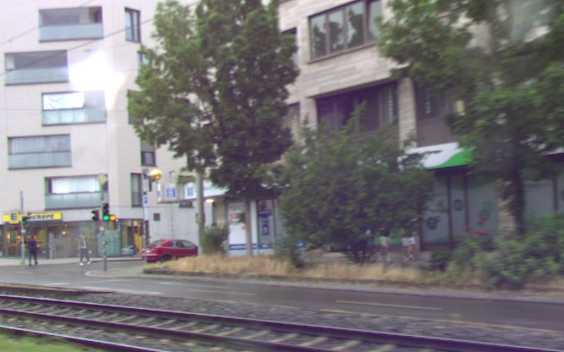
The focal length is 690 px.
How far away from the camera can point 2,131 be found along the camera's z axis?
50.4 meters

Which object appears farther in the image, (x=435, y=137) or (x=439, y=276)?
(x=435, y=137)

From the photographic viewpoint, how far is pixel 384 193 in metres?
19.1

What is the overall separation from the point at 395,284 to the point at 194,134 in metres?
9.02

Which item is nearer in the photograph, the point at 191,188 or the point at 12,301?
the point at 12,301

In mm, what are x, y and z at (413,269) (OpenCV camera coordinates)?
(4071, 2784, 20726)

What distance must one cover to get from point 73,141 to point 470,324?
43240mm

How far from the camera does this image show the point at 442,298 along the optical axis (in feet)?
55.6

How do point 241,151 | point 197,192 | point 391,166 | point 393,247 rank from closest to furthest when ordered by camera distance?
point 391,166, point 241,151, point 393,247, point 197,192

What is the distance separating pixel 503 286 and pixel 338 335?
7149mm

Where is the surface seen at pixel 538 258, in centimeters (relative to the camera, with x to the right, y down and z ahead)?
(606, 190, 1562)

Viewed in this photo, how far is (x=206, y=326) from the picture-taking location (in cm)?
1241

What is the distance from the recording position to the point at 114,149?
49.1 m

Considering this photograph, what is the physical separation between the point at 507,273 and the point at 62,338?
10114 mm

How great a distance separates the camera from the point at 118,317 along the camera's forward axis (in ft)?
45.5

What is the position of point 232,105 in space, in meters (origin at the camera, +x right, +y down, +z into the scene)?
(-1.64, -2.30, 23.89)

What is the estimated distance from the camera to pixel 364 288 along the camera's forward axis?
1892 centimetres

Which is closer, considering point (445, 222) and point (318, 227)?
point (318, 227)

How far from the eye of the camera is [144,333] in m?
11.4

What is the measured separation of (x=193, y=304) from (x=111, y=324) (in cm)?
278

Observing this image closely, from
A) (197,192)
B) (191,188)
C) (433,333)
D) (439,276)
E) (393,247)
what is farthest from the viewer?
(191,188)

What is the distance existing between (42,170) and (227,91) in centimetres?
2723

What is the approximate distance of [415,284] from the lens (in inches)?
709
